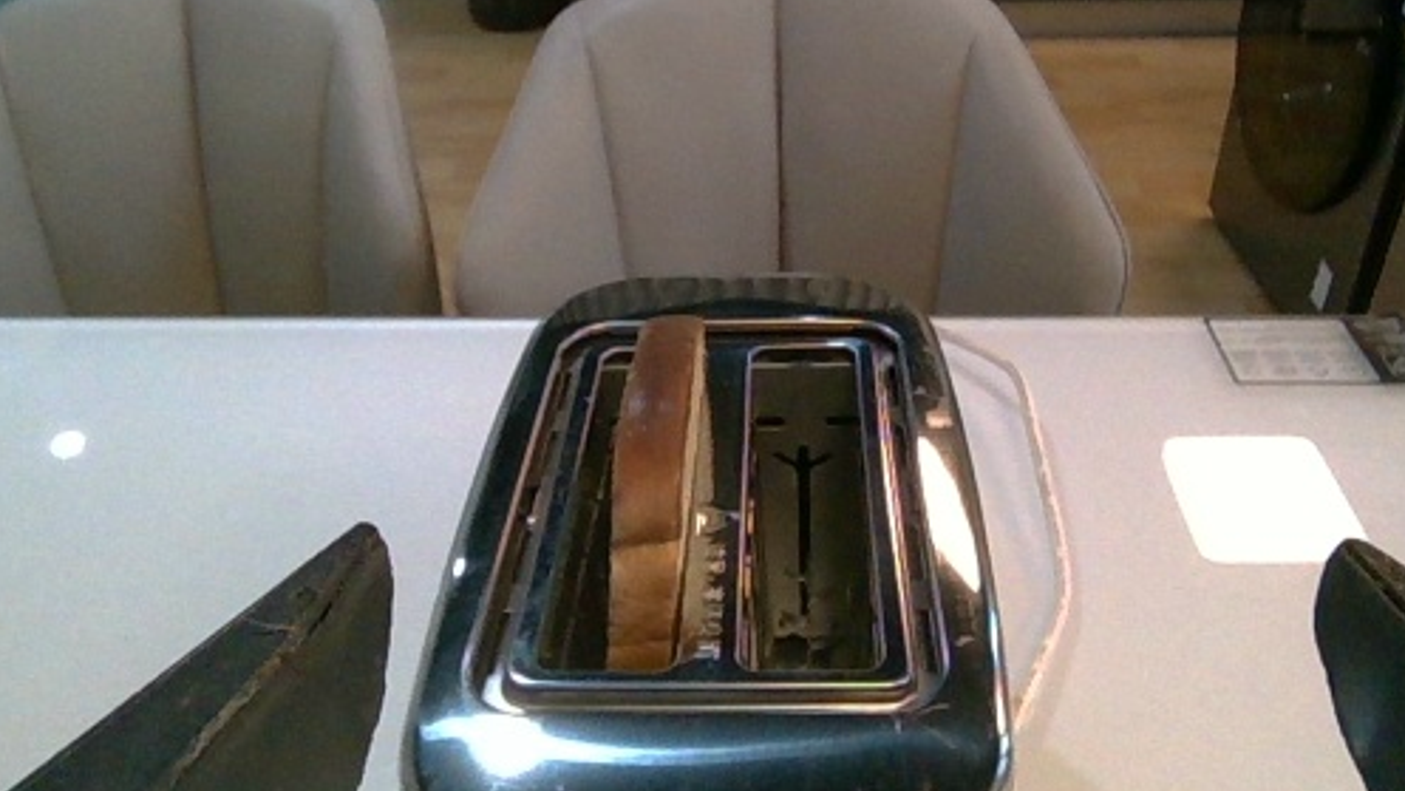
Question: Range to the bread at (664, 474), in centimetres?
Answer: 30.2 cm

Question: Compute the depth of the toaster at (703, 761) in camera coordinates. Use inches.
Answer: 10.4 in

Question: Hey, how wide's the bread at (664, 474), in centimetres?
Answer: 2.2 cm

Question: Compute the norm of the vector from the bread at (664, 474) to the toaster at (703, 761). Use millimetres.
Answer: 74 mm

